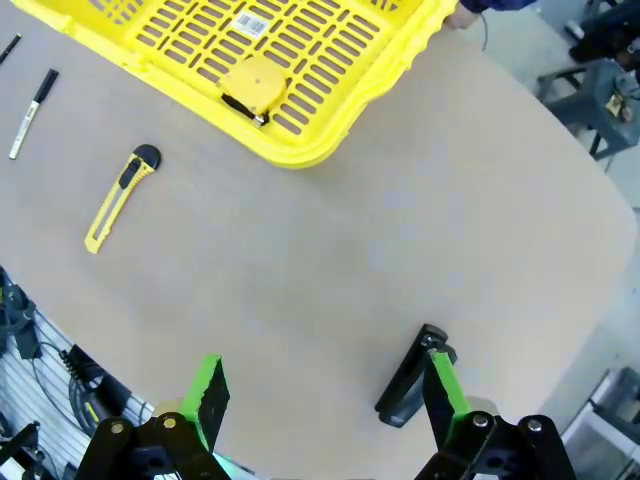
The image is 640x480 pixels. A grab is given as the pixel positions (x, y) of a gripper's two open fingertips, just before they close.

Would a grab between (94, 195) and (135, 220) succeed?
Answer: Yes

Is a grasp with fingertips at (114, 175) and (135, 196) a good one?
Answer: Yes

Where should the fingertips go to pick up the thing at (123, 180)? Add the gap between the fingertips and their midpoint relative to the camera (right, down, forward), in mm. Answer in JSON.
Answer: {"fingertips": [[106, 188], [131, 209]], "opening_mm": 45, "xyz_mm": [-233, -57, 372]}

